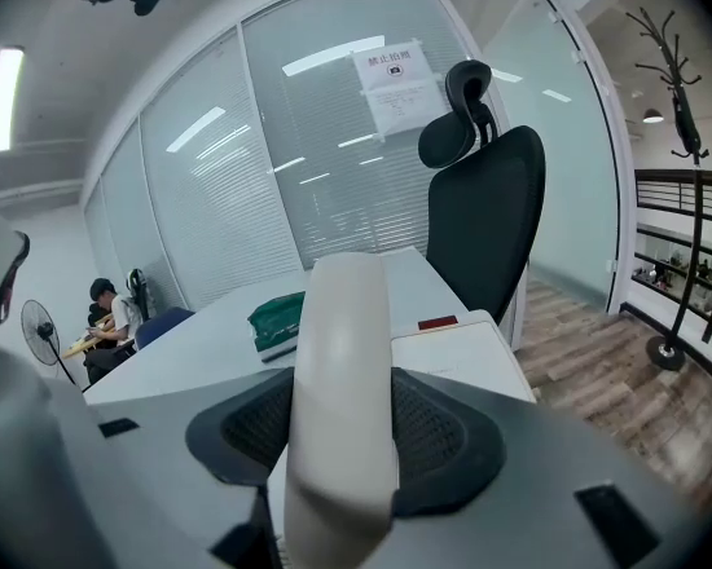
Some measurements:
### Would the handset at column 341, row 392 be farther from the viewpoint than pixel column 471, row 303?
Nope.

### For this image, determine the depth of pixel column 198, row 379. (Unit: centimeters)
About 28.3 centimeters from the camera.

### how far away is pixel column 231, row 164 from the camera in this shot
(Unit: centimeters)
Close to 81.0 centimeters.

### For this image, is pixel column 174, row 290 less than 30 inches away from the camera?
Nope.

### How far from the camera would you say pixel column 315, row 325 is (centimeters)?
Pixel column 315, row 325 sits about 9.4 centimeters away.

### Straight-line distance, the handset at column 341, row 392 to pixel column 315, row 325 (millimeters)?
It comes to 34 millimeters.

